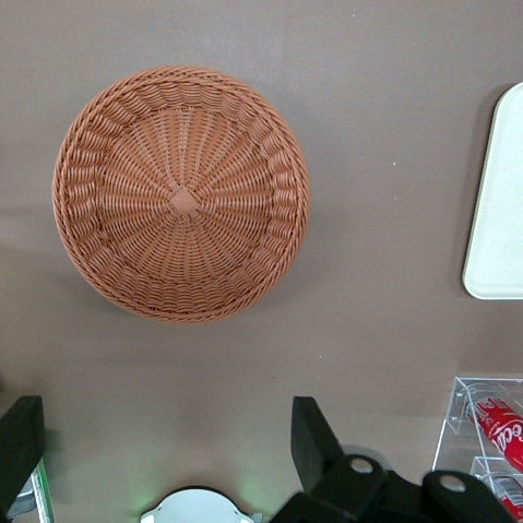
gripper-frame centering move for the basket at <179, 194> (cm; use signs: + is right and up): -1, 8
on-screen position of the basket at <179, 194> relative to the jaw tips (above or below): above
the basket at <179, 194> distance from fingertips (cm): 38
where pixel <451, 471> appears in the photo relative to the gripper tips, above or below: below
